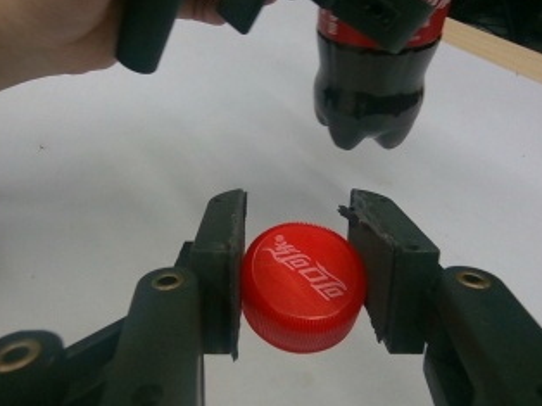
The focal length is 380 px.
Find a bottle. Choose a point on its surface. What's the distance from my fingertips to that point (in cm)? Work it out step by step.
Where the fingertips would meet: at (292, 227), depth ≈ 11.2 cm
Bottle: at (370, 80), depth ≈ 18.6 cm
Forward = object depth - fingertip depth = 18.6 - 11.2 = 7.4 cm
Right of the fingertips ≈ 4.5 cm
Down from the fingertips ≈ -6.8 cm
Total distance = √(forward² + right² + down²) = √(7.4² + 4.5² + (-6.8)²) = 11.0 cm
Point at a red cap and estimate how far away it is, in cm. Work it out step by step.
Pixel: (302, 273)
Edges: (303, 223), (303, 351)
Span in pixels = 351 - 223 = 128 px
Real span ≈ 3.0 cm
Distance = focal length · real span / span in pixels = 380 · 3.0 / 128 = 8.9 cm
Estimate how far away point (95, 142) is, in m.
0.324
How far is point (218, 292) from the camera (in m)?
0.075
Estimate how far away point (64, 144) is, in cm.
32.3
